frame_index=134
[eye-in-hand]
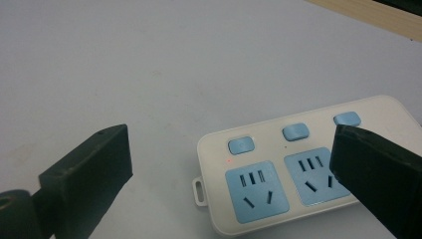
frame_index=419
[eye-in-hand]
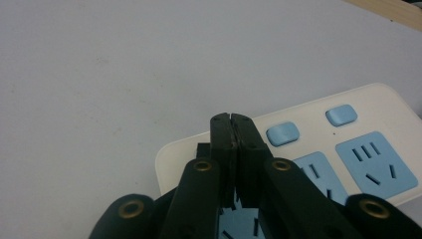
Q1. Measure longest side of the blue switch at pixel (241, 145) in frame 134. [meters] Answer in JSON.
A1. {"estimate_m": 0.02}

